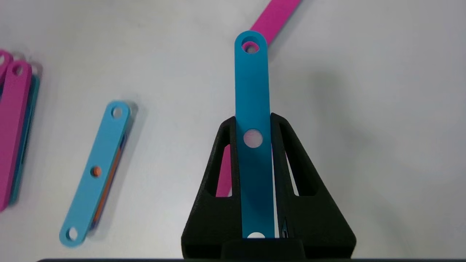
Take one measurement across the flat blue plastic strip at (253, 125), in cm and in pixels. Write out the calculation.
Physical size: about 10.5 cm
Edge pixels: (248, 30), (259, 232)
Size in pixels = sqrt((259 - 248)^2 + (232 - 30)^2) = 202 px
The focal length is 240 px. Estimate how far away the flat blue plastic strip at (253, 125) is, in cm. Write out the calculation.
Depth = focal length * physical size / size in pixels = 240 * 10.5 / 202 = 12.5 cm
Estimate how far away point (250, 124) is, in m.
0.122
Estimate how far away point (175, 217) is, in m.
0.190
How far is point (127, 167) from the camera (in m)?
0.198
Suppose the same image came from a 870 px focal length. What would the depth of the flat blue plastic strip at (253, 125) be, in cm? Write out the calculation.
Depth = focal length * physical size / size in pixels = 870 * 10.5 / 202 = 45.2 cm
